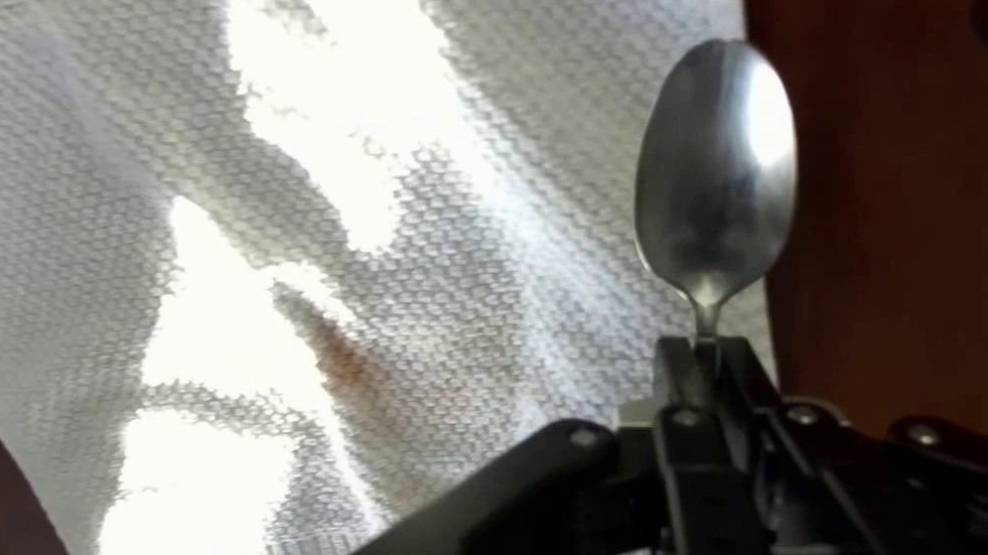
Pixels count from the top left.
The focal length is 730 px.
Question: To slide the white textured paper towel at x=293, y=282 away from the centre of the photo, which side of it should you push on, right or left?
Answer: right

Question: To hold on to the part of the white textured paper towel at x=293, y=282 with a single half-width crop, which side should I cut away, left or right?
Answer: right

